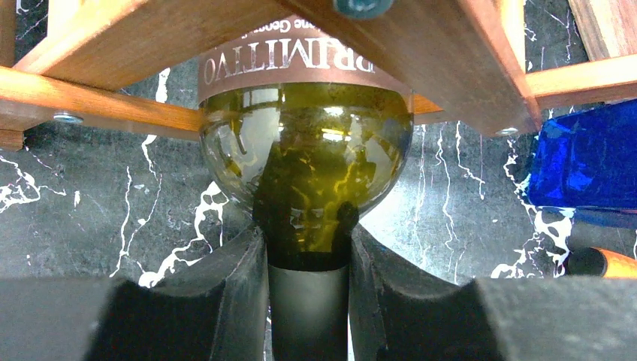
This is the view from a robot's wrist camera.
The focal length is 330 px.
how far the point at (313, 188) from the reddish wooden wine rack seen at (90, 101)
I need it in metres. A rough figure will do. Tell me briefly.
About 0.07 metres, straight-line.
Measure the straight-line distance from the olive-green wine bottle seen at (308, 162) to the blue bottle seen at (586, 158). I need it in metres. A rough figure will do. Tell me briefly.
Around 0.18 metres, point to point.
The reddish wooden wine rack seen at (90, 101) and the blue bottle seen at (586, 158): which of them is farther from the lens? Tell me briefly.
Probably the blue bottle.
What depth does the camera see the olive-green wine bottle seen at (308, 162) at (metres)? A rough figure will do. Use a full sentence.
The camera is 0.09 metres from the olive-green wine bottle seen at (308, 162).
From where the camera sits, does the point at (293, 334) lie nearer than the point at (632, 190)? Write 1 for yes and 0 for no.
1
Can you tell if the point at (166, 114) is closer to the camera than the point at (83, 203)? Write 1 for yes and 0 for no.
1
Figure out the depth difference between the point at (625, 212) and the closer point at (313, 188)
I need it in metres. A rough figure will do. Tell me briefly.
It's 0.07 metres farther away.
